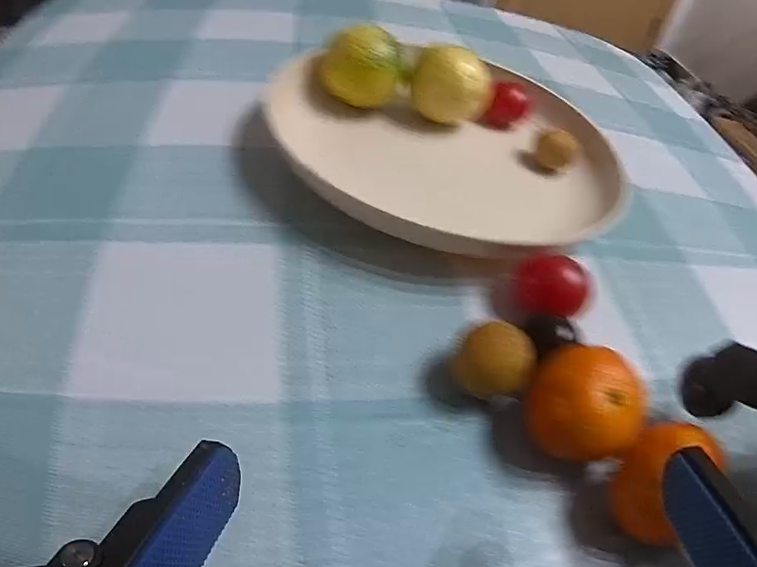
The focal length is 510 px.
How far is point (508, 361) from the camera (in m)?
0.185
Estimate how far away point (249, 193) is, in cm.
24.2
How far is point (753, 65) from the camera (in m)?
1.873
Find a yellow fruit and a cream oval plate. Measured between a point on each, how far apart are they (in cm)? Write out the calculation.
Yellow fruit: pixel (453, 84), depth ≈ 29.3 cm
Cream oval plate: pixel (462, 189), depth ≈ 28.6 cm
Difference across the image ≈ 6.9 cm
Depth difference = 29.3 - 28.6 = 0.7 cm
Straight-line distance = √(difference across the image² + depth difference²) = √(6.9² + 0.7²) = 6.9 cm
